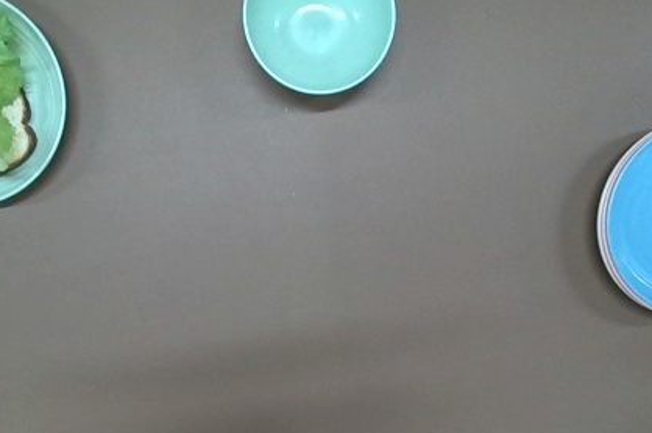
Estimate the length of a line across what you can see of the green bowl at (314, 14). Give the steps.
True size ≈ 13.6 cm
Edge pixels: (244, 14), (395, 14)
Size in the image = 395 - 244 = 151 px
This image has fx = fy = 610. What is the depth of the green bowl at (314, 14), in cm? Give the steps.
Depth = focal length · true size / size in the image = 610 · 13.6 / 151 = 54.9 cm
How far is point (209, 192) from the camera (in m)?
0.599
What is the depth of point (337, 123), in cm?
59.4
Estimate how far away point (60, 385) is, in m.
0.621
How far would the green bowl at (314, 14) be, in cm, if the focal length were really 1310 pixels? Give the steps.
Depth = focal length · true size / size in the image = 1310 · 13.6 / 151 = 118.0 cm
